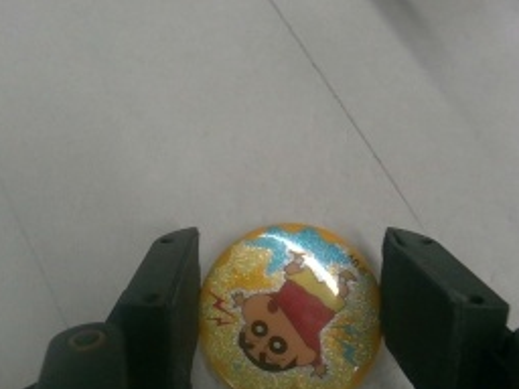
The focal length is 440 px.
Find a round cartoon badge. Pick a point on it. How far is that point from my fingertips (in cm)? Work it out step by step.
Where the fingertips would meet: pixel (287, 264), depth ≈ 11.2 cm
Round cartoon badge: pixel (290, 335), depth ≈ 8.5 cm
Ahead = object depth - fingertip depth = 8.5 - 11.2 = -2.7 cm
Right of the fingertips ≈ -0.1 cm
Down from the fingertips ≈ 1.2 cm
Total distance = √(ahead² + right² + down²) = √((-2.7)² + (-0.1)² + 1.2²) = 3.0 cm
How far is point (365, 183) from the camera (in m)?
0.12
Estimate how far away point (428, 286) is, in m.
0.07
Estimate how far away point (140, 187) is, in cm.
11.8
